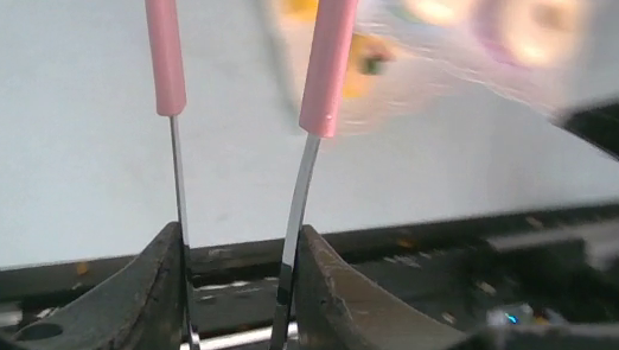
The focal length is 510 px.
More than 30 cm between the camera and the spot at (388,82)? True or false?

true

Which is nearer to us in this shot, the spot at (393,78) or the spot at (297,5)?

The closer one is the spot at (297,5).

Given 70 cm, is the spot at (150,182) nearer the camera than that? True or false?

true

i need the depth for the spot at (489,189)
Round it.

Somewhere near 59 cm.

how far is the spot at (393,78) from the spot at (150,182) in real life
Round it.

It's about 24 cm.

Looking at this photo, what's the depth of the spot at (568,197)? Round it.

Its depth is about 66 cm.

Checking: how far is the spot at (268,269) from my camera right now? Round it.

Maybe 46 cm.

